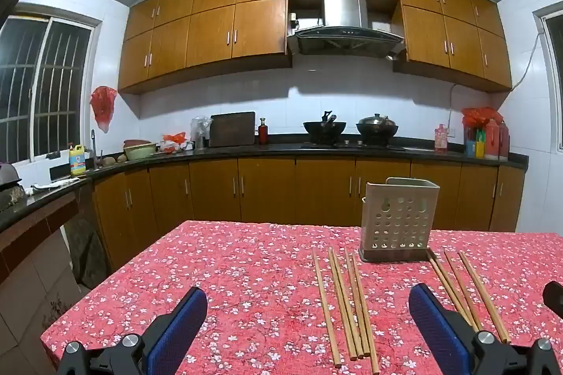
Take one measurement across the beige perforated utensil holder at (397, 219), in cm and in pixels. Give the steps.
Physical size ≈ 15.6 cm
Edges: (396, 261), (402, 177)
Size in the image = sqrt((402 - 396)^2 + (261 - 177)^2) = 84 px
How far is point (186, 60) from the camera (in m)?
1.449
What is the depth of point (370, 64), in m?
1.762
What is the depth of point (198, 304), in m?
0.099
